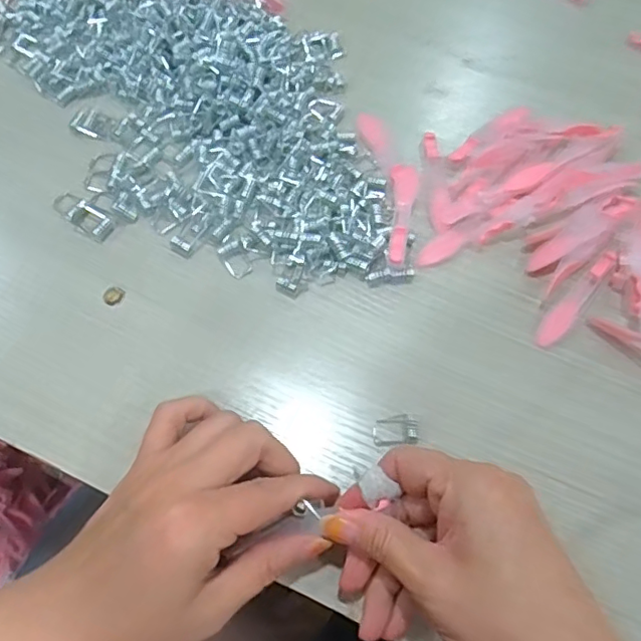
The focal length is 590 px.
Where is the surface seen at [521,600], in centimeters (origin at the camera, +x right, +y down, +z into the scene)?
(7.2, 9.9, 20.9)

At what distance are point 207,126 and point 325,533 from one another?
266 mm

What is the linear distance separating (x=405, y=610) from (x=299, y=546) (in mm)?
55

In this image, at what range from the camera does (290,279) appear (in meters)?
0.341

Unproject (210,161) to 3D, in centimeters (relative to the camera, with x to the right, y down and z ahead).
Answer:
(-7.1, -10.3, 37.8)

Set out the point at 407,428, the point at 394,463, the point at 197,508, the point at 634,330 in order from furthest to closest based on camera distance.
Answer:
the point at 634,330 > the point at 407,428 > the point at 394,463 > the point at 197,508

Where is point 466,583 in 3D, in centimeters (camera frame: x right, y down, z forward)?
(5.5, 9.8, 21.9)

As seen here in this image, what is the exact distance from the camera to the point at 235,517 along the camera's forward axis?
0.242 metres

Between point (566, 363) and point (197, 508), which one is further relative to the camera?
point (566, 363)

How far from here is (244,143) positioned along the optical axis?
1.242 ft

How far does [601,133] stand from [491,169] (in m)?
0.081

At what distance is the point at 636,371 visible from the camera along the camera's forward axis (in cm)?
32.6

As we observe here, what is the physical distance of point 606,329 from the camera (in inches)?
13.32

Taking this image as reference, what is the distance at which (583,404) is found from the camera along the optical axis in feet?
1.044

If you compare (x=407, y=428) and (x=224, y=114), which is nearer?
(x=407, y=428)

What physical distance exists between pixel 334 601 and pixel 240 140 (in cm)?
27.5

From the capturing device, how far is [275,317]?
33.8 cm

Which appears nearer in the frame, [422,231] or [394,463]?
[394,463]

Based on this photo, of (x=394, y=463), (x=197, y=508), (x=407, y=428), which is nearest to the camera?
(x=197, y=508)

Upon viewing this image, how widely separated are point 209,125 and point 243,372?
6.70 inches

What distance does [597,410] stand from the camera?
318 millimetres

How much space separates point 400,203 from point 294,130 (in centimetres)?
8.5

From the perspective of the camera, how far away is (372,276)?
345 millimetres
